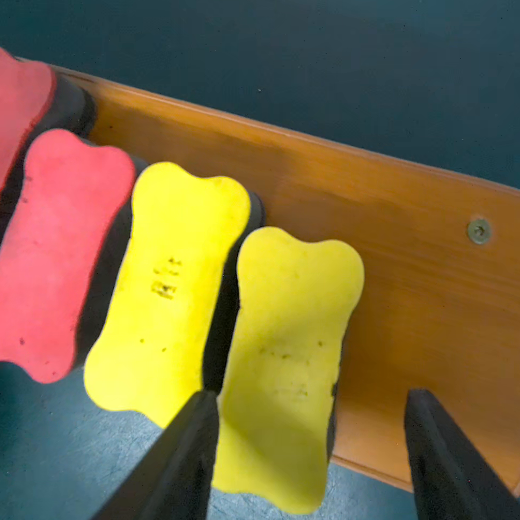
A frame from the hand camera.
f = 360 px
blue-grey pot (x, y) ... No blue-grey pot visible.
